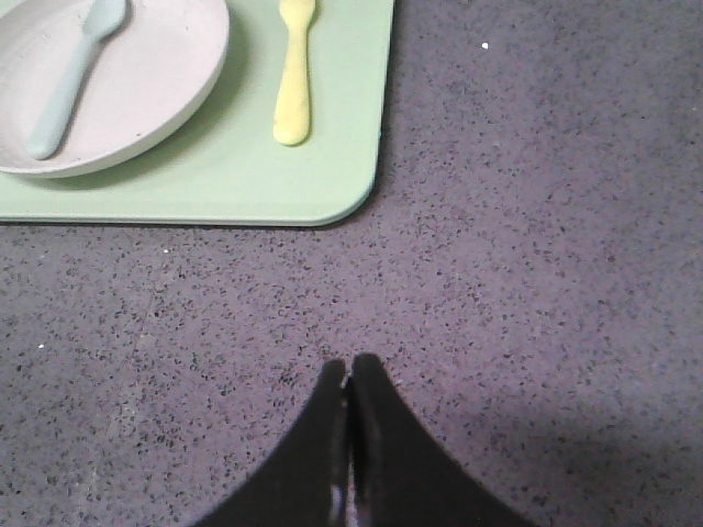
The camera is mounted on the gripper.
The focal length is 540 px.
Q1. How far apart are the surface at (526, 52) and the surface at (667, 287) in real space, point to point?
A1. 17.2 centimeters.

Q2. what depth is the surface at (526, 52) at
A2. 34.4 centimeters.

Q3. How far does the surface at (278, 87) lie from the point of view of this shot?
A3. 35.9 centimeters.

